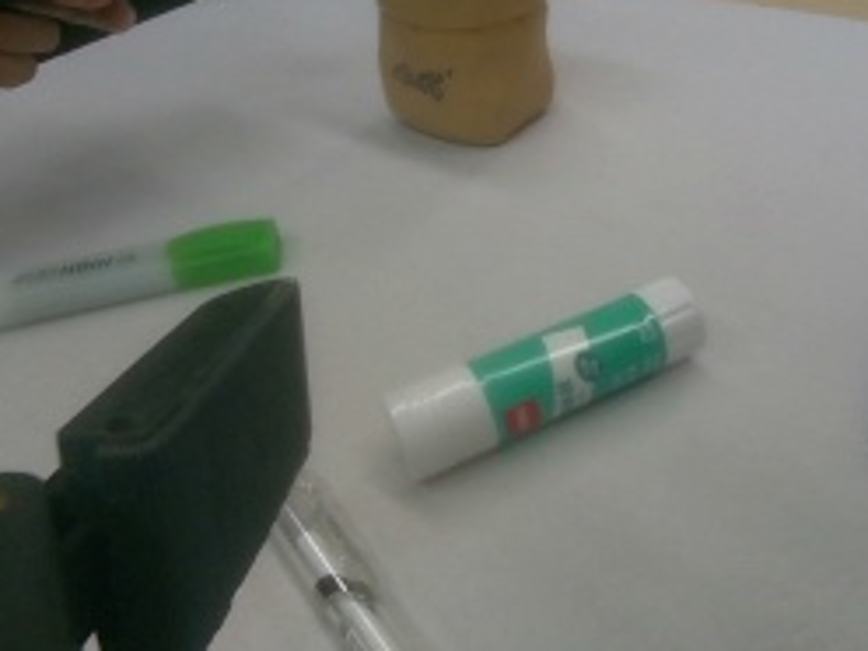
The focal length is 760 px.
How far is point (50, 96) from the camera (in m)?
0.461
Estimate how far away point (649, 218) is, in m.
0.303
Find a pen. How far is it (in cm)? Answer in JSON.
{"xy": [316, 544], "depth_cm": 20.3}
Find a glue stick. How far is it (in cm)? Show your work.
Location: (491, 400)
Endpoints: (399, 439), (699, 313)
Apparent span = sqrt((699 - 399)**2 + (439 - 313)**2) = 325 px
Real span ~ 9.5 cm
Distance = focal length * real span / apparent span = 760 * 9.5 / 325 = 22.2 cm
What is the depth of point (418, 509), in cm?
20.9
